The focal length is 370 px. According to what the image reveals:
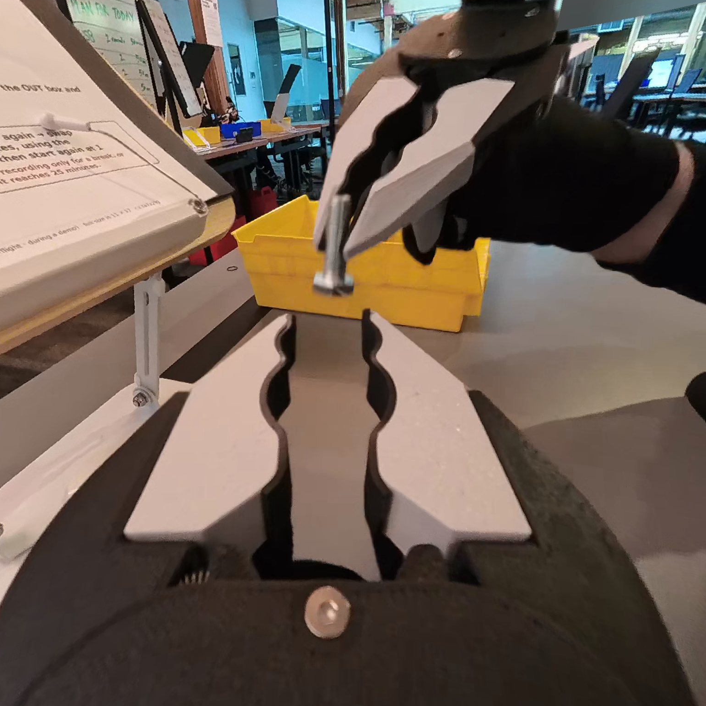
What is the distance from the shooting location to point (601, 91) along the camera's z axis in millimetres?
4801

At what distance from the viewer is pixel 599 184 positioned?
9.21 inches

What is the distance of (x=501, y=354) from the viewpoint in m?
0.396

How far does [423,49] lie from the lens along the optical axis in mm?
180

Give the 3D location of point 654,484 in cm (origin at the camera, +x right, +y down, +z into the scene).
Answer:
(20.1, 8.9, 26.4)

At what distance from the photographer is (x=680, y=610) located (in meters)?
0.202

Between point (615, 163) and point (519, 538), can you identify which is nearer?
point (519, 538)

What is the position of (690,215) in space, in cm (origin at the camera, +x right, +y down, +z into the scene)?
(20.7, -8.5, 24.5)

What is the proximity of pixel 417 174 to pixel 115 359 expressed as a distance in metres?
0.400

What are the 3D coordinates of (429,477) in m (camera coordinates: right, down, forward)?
(0.014, 0.024, 0.073)

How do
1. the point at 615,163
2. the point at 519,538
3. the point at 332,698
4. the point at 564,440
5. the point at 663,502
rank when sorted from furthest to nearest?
the point at 564,440, the point at 663,502, the point at 615,163, the point at 519,538, the point at 332,698

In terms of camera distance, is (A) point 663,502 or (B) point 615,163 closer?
(B) point 615,163

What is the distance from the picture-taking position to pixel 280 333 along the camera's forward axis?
0.382 feet

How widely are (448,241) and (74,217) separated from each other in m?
0.211

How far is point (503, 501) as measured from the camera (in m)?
0.069

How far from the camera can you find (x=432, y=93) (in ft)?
0.614

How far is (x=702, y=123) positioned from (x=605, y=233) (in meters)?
5.793

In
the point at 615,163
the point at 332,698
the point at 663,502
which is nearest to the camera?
the point at 332,698

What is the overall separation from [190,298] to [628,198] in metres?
0.508

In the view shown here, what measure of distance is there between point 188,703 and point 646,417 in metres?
0.377

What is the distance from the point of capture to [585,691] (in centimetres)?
4.4
